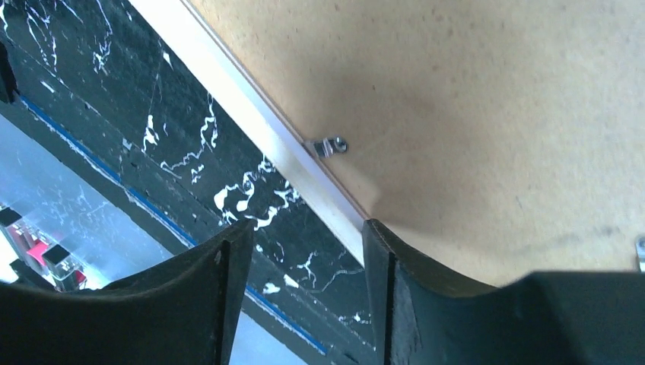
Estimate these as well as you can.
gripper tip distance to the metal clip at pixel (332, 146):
37 millimeters.
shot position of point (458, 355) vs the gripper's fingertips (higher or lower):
Lower.
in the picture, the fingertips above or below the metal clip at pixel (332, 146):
Below.
